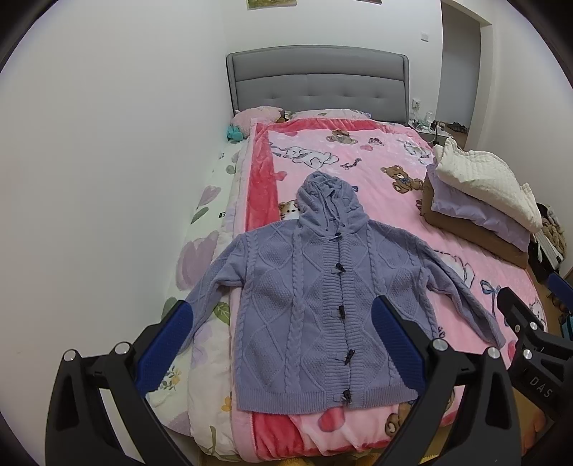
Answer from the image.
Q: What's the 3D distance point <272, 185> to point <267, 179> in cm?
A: About 6.3 cm.
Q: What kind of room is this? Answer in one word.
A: Bedroom
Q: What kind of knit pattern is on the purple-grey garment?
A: Cable knit
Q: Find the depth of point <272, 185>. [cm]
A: About 91.3 cm.
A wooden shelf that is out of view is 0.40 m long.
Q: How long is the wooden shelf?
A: The wooden shelf is 0.40 m long.
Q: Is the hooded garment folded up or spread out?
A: Spread out flat
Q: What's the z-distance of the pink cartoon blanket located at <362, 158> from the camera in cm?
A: About 104.6 cm.
